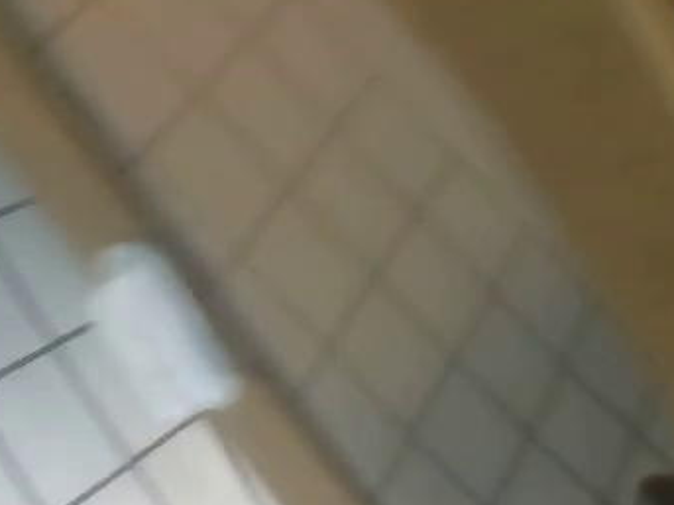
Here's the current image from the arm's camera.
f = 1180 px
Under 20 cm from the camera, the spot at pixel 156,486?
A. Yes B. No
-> B.
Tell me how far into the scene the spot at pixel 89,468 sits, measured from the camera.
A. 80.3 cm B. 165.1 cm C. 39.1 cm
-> C.
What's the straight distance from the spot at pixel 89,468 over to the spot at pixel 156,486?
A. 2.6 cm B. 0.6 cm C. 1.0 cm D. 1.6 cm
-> A.
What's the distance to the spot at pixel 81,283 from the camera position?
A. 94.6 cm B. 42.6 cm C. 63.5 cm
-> B.
